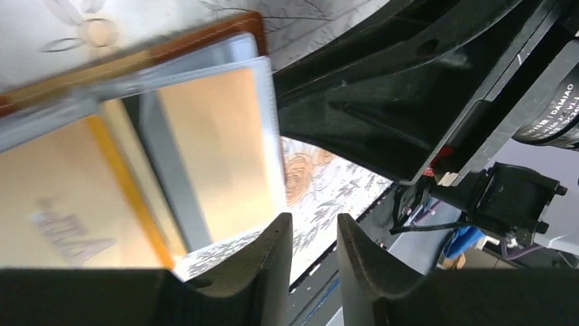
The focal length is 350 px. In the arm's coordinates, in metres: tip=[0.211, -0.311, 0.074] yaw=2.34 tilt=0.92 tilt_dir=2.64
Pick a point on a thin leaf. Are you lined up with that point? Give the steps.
Thin leaf: pixel (64, 44)
Spot straight below the gripper: (243, 175)
Gap right in the picture ~ -0.048 m
Gap up in the picture ~ 0.071 m
Picture right, in the arm's axes = (cos(yaw), sin(yaw)) = (cos(2.34), sin(2.34)) = (-0.696, 0.718)
Picture up, in the arm's axes = (-sin(yaw), cos(yaw)) = (-0.718, -0.696)
Move = gap right * picture right + gap up * picture up = -0.048 * (-0.696, 0.718) + 0.071 * (-0.718, -0.696) = (-0.018, -0.084) m
Goal = tip + move = (0.211, -0.311) + (-0.018, -0.084) = (0.193, -0.395) m
Length of the move = sqrt((-0.018)**2 + (-0.084)**2) = 0.086 m
Lined up (within 0.02 m)? 0.086 >= 0.02, so no
